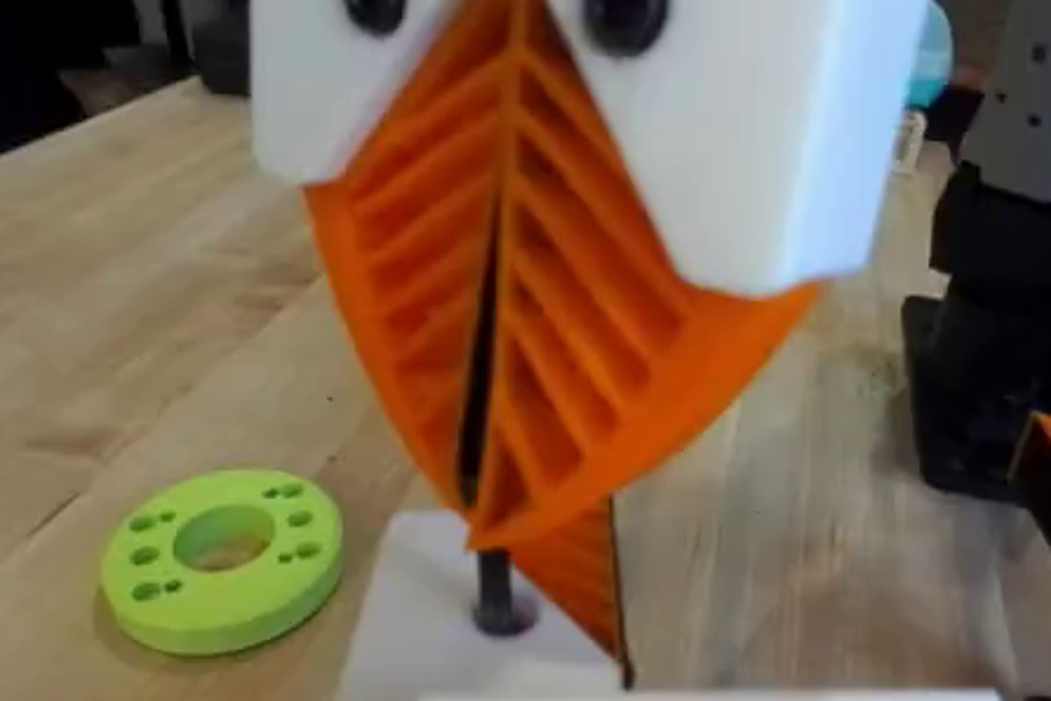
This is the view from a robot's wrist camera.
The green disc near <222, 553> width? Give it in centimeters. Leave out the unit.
8.8
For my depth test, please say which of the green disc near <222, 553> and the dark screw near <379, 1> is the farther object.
green disc
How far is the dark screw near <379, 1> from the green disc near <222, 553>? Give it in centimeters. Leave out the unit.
29.1
